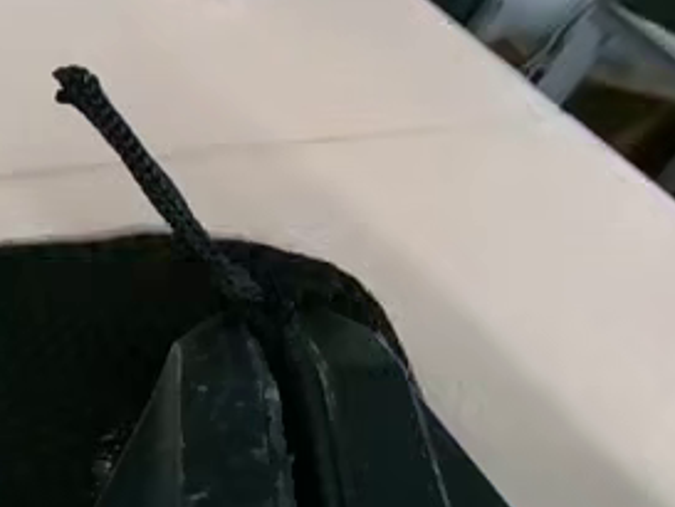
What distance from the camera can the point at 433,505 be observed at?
0.067 m

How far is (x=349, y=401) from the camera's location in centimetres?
7.3

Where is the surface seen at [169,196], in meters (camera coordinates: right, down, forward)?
(-0.019, -0.007, 0.111)

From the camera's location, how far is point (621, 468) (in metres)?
0.365

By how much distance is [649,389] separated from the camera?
1.396 ft

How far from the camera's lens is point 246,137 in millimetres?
400

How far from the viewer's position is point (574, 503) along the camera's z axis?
332 millimetres

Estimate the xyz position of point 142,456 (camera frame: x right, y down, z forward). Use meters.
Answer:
(-0.014, 0.014, 0.068)

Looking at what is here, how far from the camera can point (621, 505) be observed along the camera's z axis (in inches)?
13.63

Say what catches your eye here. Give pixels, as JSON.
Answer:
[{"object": "cord", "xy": [134, 164]}]

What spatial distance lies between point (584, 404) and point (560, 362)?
2.2 centimetres

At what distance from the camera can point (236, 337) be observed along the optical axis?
0.081 meters

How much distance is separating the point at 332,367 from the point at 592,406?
12.91 inches
